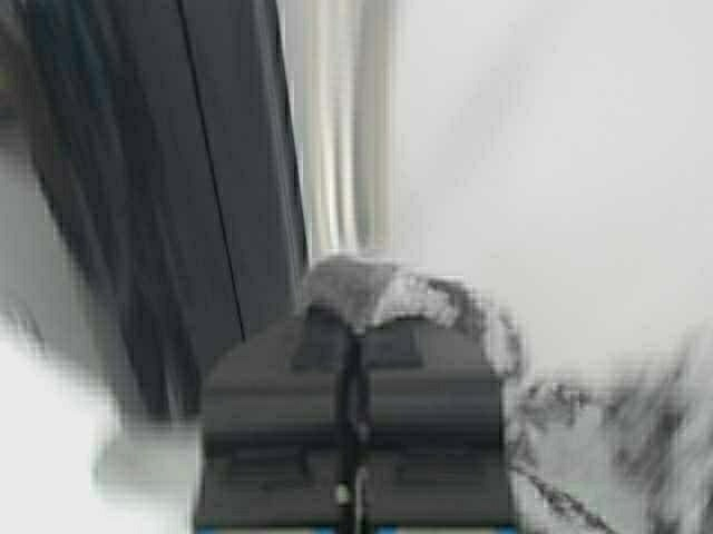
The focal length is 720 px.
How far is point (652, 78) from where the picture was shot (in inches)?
11.52

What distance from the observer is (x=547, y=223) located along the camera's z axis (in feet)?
1.18

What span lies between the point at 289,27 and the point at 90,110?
0.400 feet

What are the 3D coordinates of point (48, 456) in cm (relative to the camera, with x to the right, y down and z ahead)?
(-25.4, 15.7, 54.3)

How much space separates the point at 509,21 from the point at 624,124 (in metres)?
0.07

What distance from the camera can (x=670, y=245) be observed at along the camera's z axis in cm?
32.1

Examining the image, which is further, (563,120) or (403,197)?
(403,197)

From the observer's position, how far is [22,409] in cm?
52.6

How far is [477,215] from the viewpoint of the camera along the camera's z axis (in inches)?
15.24

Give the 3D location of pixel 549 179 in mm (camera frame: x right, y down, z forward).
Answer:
(81, -35, 348)

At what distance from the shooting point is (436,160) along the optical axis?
15.25 inches

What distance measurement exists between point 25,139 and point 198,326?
0.15 m

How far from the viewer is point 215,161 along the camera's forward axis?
1.411 ft

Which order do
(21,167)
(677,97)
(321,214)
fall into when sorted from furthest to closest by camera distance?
(321,214)
(21,167)
(677,97)

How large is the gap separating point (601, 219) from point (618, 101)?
0.194 feet

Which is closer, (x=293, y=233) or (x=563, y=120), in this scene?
(x=563, y=120)

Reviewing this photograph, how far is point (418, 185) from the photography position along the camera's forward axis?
0.40m
